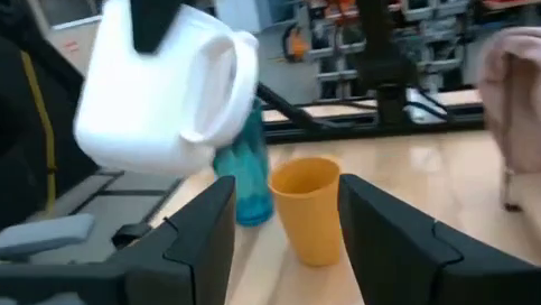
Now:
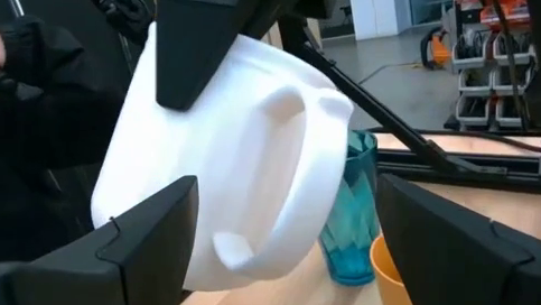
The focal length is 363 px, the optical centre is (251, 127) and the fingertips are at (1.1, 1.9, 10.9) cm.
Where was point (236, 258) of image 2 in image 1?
[198, 138]
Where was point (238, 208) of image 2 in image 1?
[192, 115]
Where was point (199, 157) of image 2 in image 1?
[164, 84]
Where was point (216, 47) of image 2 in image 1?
[170, 12]
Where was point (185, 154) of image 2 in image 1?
[154, 82]
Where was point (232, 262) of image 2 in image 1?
[195, 139]
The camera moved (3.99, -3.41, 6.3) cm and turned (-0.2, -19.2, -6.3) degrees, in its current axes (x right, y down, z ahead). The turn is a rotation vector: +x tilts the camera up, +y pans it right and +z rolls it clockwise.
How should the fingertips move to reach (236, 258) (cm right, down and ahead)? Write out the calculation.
In image 1: (198, 138)
Lens distortion: small
Without the rotation = (198, 138) rotated by (0.2, 19.2, 6.3) degrees = (320, 138)
Disparity in y = 138 - 258 = -120 px
Pixels from centre = 138 - 127 = 11 px
Depth = (focal length * move down - pixels from centre * move ahead) / disparity = (363 * (-3.41) - 11 * 6.3) / (-120) = (-1237.83 - 69.3) / (-120) = -1307.13 / (-120) = 10.9 cm
Right of the camera = (x - centre x) * depth / focal length = (236 - 251) * 10.9 / 363 = -0.5 cm
Down from the camera = (y - centre y) * depth / focal length = (258 - 127) * 10.9 / 363 = 3.9 cm
Offset = (right, down, depth) - fingertips = (-0.5, 3.9, 10.9) - (1.1, 1.9, 10.9) = (-1.6, 2.0, 0.0) cm
Is that point where the fingertips would close? no
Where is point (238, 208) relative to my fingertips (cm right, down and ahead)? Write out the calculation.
In image 1: (192, 115)
Lens distortion: small
Without the rotation = (192, 115) rotated by (0.2, 19.2, 6.3) degrees = (316, 114)
Disparity in y = 114 - 208 = -94 px
Pixels from centre = 114 - 127 = -13 px
Depth = (focal length * move down - pixels from centre * move ahead) / disparity = (363 * (-3.41) - (-13) * 6.3) / (-94) = (-1237.83 - (-81.9)) / (-94) = -1155.93 / (-94) = 12.3 cm
Right of the camera = (x - centre x) * depth / focal length = (238 - 251) * 12.3 / 363 = -0.4 cm
Down from the camera = (y - centre y) * depth / focal length = (208 - 127) * 12.3 / 363 = 2.7 cm
Offset = (right, down, depth) - fingertips = (-0.4, 2.7, 12.3) - (1.1, 1.9, 10.9) = (-1.5, 0.8, 1.4) cm
Is that point where the fingertips would close? maybe
